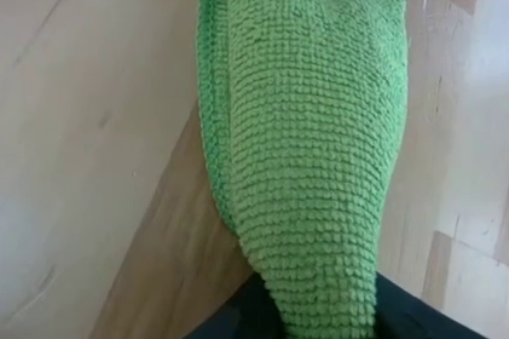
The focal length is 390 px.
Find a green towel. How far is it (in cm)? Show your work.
Position in the image: (304, 40)
Endpoints: (214, 196), (385, 196)
Span in the image = 385 - 214 = 171 px
True span ≈ 4.1 cm
Distance = focal length × true span / span in the image = 390 × 4.1 / 171 = 9.4 cm
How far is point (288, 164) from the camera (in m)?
0.086
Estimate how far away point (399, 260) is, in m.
0.111
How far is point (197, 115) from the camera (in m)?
0.100
